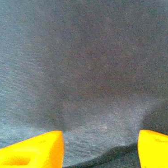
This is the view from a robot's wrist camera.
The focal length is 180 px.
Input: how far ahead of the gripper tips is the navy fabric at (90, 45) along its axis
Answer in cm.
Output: 1.0
